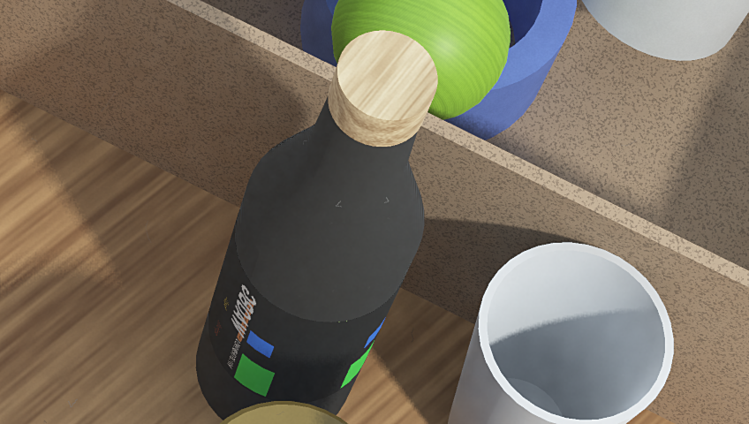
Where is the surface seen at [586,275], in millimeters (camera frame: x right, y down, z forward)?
(75, 22, 849)

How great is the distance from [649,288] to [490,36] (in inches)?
4.25

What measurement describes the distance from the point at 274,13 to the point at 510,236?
0.17 metres

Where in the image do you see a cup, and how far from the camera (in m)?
(564, 342), 0.887 m

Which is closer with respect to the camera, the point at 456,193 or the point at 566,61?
the point at 456,193

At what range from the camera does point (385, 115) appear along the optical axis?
2.281 ft

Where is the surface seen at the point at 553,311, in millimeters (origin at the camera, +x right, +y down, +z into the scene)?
(65, 36, 873)

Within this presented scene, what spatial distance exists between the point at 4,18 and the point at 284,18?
0.428ft

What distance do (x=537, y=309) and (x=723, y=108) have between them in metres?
0.17

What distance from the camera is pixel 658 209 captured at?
962 millimetres

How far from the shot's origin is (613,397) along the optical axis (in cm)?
86.8

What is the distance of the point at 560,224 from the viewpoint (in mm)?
839

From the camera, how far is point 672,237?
823 mm

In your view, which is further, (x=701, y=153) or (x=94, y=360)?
(x=701, y=153)

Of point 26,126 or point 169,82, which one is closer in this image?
point 169,82

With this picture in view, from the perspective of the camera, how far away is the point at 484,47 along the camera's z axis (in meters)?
0.86

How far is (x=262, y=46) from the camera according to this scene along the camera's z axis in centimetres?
82.6

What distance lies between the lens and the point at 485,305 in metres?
0.82
